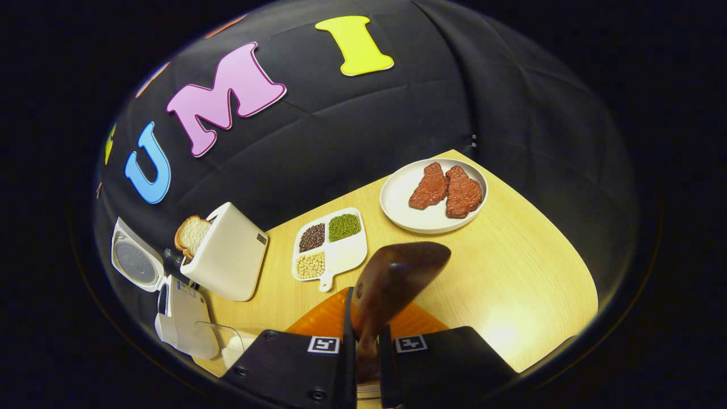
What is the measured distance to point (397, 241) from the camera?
11.19 inches

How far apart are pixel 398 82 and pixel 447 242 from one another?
1.693ft

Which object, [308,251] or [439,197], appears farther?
[308,251]

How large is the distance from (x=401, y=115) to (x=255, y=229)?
55.8 centimetres

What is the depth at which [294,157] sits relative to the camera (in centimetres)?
48.0

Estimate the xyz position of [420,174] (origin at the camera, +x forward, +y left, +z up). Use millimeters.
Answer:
(377, -118, 84)

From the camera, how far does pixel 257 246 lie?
1.265 feet

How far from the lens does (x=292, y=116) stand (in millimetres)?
408

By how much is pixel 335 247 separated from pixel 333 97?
0.434m

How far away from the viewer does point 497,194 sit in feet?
0.867

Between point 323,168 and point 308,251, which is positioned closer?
point 308,251

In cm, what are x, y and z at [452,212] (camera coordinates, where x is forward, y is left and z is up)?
(25.8, -13.3, -0.6)

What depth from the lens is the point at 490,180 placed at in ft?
0.965

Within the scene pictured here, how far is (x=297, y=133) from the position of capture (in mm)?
443

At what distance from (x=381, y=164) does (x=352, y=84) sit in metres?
0.302

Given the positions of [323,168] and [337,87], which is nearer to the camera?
[337,87]

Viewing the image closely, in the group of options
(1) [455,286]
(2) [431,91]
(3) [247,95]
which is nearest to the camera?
(1) [455,286]

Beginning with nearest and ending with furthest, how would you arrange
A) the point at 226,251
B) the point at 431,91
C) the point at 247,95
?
the point at 226,251 < the point at 247,95 < the point at 431,91

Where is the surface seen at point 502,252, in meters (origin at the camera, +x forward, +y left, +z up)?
(0.192, -0.188, -0.068)

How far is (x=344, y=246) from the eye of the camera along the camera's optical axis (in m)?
0.308

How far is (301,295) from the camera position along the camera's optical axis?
272 millimetres

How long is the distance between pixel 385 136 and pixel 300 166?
0.276 meters

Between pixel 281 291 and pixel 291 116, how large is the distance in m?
0.479
